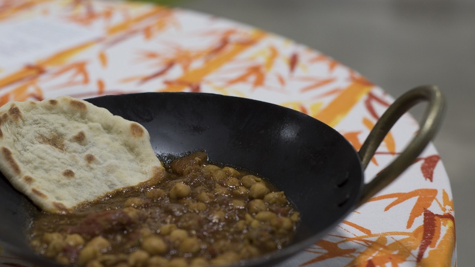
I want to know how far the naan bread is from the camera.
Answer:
About 0.576 m from the camera.
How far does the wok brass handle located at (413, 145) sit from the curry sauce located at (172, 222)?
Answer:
roughly 0.143 m
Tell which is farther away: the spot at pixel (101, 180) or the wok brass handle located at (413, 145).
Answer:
The spot at pixel (101, 180) is more distant.
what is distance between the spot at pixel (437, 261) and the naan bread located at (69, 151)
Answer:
Looks like 0.235 m.
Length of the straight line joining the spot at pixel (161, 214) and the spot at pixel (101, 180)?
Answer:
That's roughly 0.056 m.
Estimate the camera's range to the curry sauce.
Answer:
Maybe 0.523 m.
